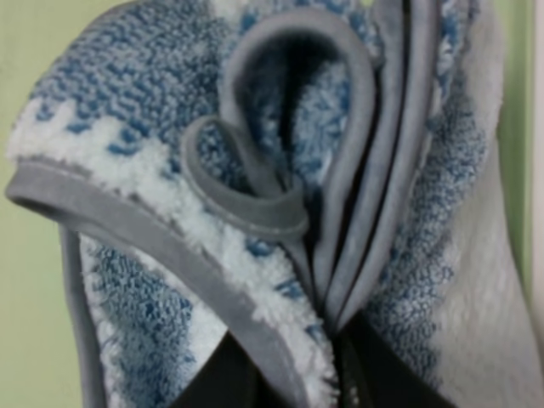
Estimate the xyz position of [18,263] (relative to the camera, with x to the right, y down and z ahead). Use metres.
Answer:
(-0.124, 0.030, 0.257)

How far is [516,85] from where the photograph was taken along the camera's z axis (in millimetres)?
243

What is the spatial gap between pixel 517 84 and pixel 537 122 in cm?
2.0

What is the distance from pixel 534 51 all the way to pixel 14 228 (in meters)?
0.264

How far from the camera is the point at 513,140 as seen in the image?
0.790ft

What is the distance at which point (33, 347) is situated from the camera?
10.00 inches

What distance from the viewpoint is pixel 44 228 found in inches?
10.12

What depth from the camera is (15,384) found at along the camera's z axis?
0.253m

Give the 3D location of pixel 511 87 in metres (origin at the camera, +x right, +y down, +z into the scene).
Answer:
(0.112, -0.054, 0.244)

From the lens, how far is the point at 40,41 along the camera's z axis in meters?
0.265

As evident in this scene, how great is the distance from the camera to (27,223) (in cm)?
25.8

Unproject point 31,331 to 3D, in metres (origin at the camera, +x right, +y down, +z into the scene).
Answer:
(-0.117, 0.063, 0.254)

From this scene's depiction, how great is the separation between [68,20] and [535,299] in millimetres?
260

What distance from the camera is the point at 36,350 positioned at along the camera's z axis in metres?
0.254

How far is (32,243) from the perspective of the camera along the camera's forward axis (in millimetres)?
257

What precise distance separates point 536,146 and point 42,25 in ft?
0.814
